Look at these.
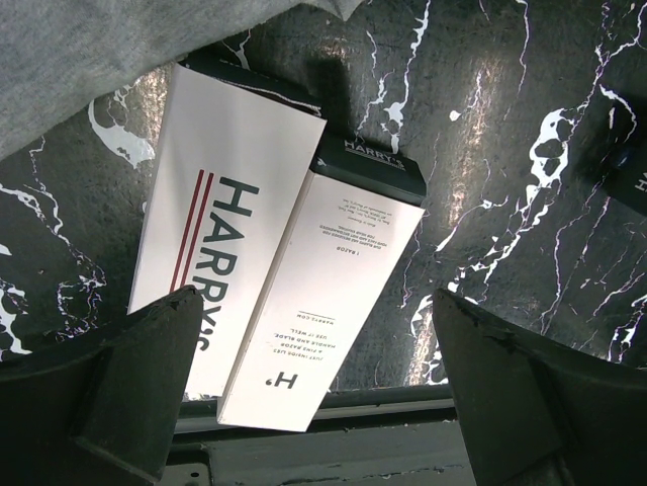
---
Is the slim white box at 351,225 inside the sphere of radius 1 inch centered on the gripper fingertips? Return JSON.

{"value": false}

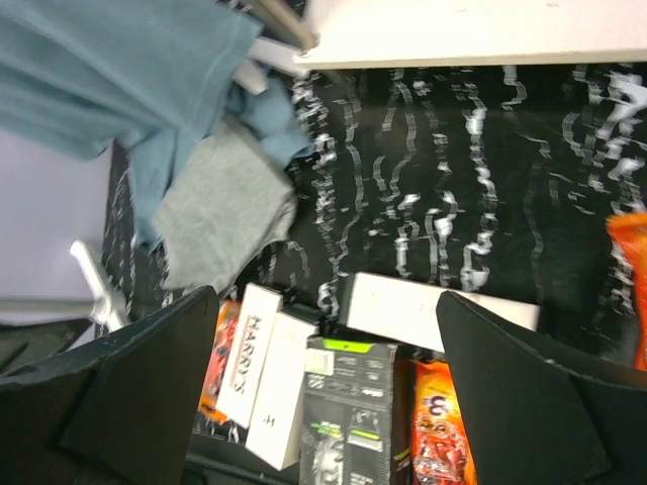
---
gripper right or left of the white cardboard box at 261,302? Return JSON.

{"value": "right"}

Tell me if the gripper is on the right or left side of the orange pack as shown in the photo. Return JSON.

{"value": "left"}

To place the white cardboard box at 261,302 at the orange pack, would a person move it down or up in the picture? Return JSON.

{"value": "down"}

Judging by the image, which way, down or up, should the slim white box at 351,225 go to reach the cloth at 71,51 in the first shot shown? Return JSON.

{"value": "up"}

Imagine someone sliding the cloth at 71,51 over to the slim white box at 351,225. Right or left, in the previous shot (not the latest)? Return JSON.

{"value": "right"}

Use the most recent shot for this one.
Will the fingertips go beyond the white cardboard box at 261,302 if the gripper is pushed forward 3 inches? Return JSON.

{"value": false}

